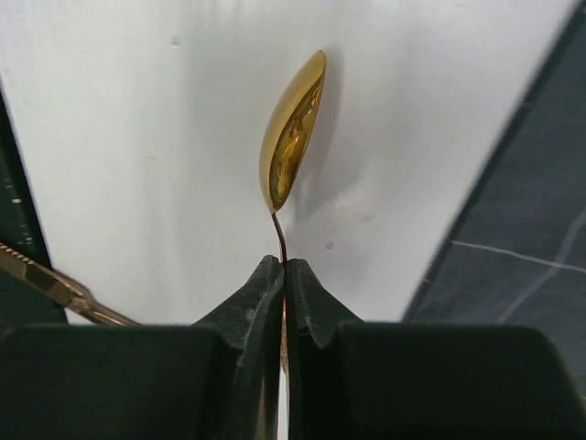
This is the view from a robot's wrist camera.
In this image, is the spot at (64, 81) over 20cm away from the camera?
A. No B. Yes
A.
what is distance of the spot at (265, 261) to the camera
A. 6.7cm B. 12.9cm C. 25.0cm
B.
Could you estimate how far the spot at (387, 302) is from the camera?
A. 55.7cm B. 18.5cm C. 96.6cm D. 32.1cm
B.
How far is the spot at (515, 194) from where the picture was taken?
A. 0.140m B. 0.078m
A.
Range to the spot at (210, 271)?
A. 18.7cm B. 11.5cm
A.
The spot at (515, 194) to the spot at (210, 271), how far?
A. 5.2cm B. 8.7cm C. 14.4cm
C.
